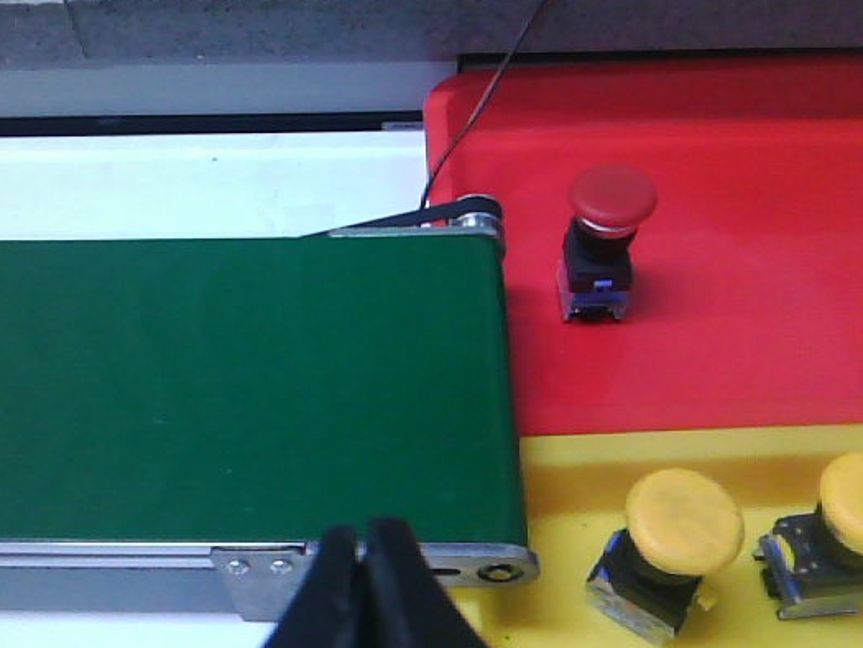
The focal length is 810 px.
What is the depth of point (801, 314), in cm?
40.6
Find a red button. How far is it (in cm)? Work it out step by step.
Position in the image: (613, 196)
Opposite edges: (571, 196), (656, 196)
Apparent size = 656 - 571 = 85 px
Physical size ≈ 3.6 cm
Distance from the camera = focal length · physical size / apparent size = 810 · 3.6 / 85 = 34.3 cm
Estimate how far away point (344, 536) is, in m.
0.107
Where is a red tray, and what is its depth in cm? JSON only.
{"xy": [755, 326], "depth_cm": 40.3}
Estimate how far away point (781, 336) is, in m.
0.399
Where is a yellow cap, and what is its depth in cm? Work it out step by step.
Position in the image: (683, 520)
Opposite edges: (627, 522), (742, 522)
Apparent size = 742 - 627 = 115 px
Physical size ≈ 3.6 cm
Distance from the camera = focal length · physical size / apparent size = 810 · 3.6 / 115 = 25.4 cm
